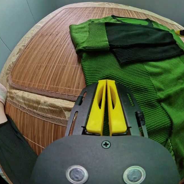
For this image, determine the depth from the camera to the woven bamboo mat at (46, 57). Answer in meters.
0.232 meters.
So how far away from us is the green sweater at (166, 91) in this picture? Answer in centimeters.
14.3 centimeters.
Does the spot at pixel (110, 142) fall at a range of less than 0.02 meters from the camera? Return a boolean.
False
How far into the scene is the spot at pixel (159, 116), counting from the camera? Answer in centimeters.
12.7 centimeters.
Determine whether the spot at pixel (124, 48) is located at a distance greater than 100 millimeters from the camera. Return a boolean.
True
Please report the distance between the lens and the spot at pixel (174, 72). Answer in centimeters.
15.4 centimeters.
